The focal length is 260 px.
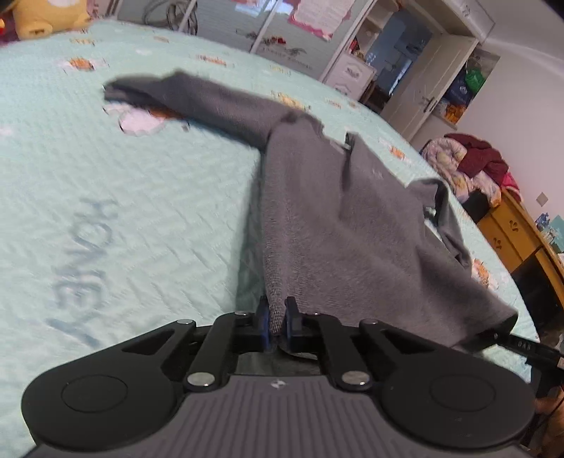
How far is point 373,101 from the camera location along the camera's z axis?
150.91 inches

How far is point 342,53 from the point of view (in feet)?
6.05

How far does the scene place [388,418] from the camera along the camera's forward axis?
0.152 feet

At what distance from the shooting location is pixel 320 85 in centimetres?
123.1

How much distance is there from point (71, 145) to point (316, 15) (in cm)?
231.0

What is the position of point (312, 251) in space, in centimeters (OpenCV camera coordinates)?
(2.6, 1.0, 20.0)

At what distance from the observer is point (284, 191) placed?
25.0cm

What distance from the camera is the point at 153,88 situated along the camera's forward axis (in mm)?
309

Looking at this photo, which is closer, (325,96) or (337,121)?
(337,121)

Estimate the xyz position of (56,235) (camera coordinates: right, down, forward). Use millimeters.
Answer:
(-163, -2, 142)

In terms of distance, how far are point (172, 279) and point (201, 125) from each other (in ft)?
0.85

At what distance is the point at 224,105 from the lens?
336mm

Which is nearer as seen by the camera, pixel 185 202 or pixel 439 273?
pixel 185 202

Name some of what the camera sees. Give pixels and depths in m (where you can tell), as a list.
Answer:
- bed (123,197): 0.197 m
- wooden dresser (522,239)
- dark grey sweater (353,218)

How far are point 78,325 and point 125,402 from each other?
105 mm

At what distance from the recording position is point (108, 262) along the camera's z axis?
0.503 feet

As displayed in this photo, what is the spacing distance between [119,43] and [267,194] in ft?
2.61

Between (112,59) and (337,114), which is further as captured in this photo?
(337,114)
